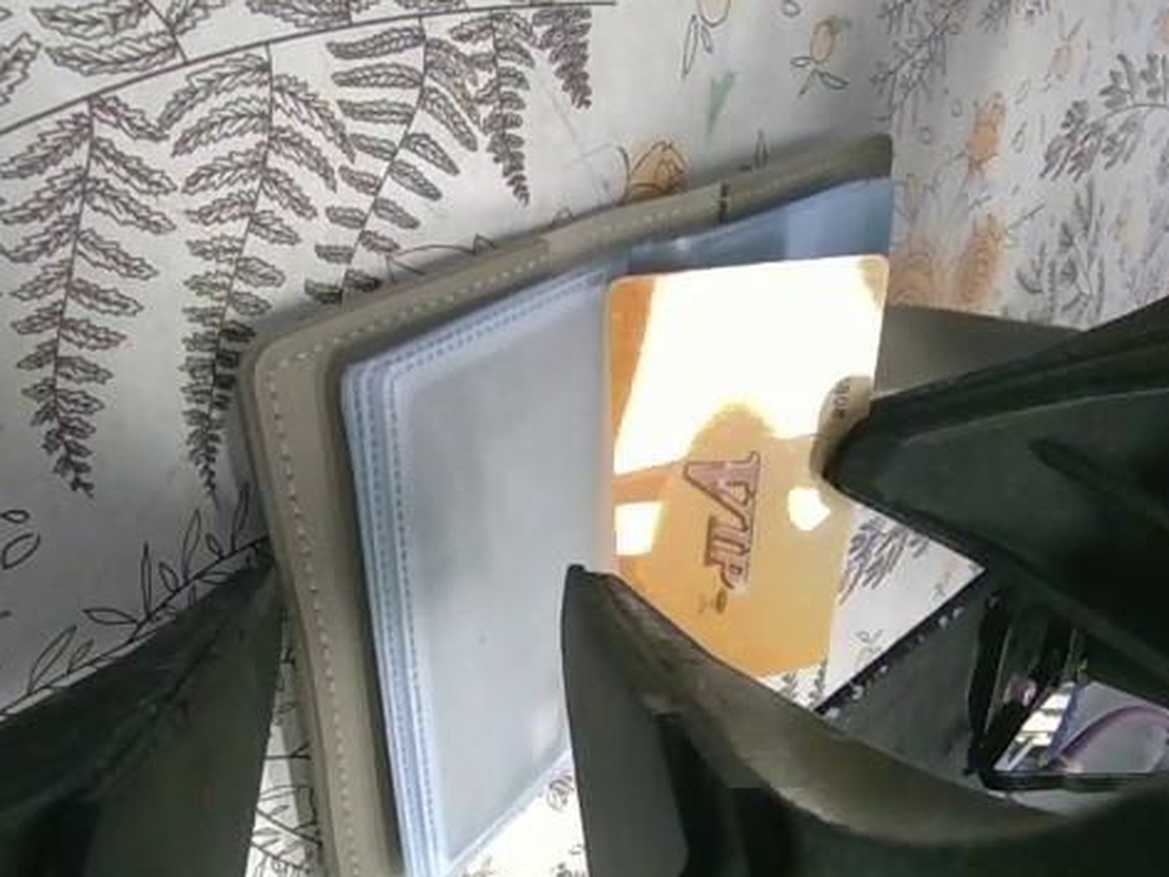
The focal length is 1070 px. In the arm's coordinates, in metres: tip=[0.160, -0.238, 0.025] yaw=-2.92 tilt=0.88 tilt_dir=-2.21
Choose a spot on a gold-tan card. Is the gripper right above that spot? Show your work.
Gold-tan card: at (744, 345)
Going straight down, the gripper lands at: (396, 583)
Gap right in the image ≈ 0.070 m
Gap up in the image ≈ 0.025 m
Image right, in the arm's axes = (cos(yaw), sin(yaw)) = (cos(-2.92), sin(-2.92)) = (-0.976, -0.220)
Image up, in the arm's axes = (-sin(yaw), cos(yaw)) = (0.220, -0.976)
Move = gap right × image right + gap up × image up = 0.070 × (-0.976, -0.220) + 0.025 × (0.220, -0.976) = (-0.063, -0.040) m
Goal = tip + move = (0.160, -0.238) + (-0.063, -0.040) = (0.097, -0.278) m
Distance to move = √((-0.063)² + (-0.040)²) = 0.075 m
Lined up (within 0.02 m)? 0.075 ≥ 0.02, so no
